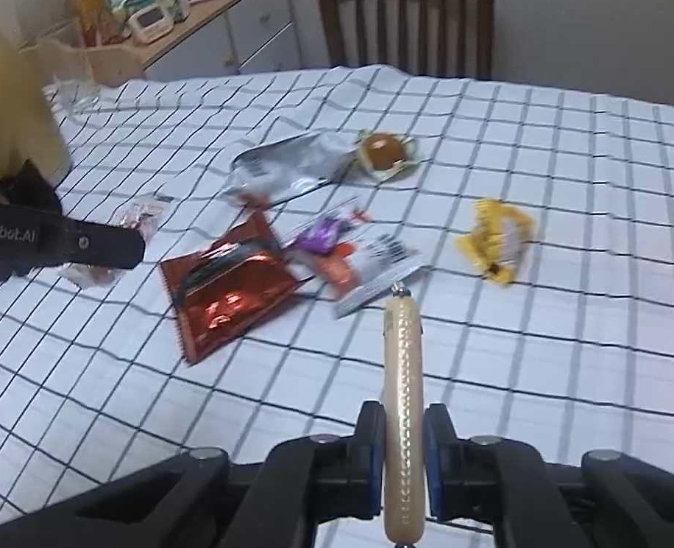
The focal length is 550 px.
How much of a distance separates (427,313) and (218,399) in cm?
15.6

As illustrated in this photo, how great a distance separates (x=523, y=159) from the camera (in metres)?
0.49

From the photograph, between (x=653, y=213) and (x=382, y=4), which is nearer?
(x=653, y=213)

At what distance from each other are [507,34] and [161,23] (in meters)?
0.77

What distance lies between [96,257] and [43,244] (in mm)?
27

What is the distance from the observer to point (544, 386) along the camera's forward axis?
12.58 inches

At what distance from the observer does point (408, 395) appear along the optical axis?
0.444ft

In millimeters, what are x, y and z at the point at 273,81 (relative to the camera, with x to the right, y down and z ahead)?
(-90, -258, 707)

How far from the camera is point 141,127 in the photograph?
0.69m

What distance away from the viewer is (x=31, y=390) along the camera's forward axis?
0.39 meters

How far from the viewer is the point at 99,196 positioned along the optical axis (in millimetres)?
581

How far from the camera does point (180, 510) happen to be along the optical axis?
0.07 m

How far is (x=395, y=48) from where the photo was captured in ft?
4.13

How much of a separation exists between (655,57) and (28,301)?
1304mm

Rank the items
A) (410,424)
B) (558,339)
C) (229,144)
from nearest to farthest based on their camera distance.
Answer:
(410,424) → (558,339) → (229,144)

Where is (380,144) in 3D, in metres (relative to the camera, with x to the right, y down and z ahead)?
(0.038, -0.120, 0.499)

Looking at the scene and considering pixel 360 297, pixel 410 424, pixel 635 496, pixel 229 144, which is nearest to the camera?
pixel 635 496

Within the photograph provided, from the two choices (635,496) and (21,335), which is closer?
(635,496)

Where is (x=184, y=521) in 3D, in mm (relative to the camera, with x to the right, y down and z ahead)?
(-23, 35, 71)

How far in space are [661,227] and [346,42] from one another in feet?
3.54

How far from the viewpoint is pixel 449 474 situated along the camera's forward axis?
0.09 m

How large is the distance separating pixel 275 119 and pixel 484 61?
69.0cm

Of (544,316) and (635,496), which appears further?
(544,316)
